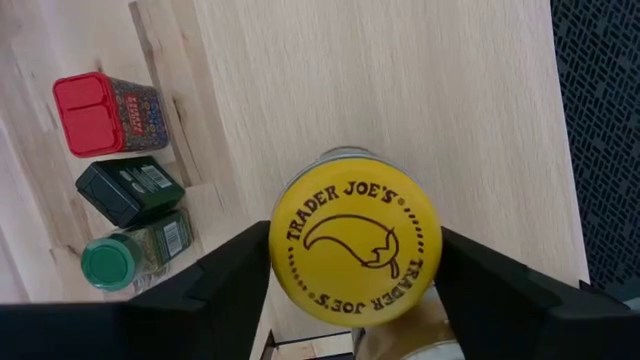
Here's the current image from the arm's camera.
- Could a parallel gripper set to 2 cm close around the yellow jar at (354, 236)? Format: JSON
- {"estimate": false}
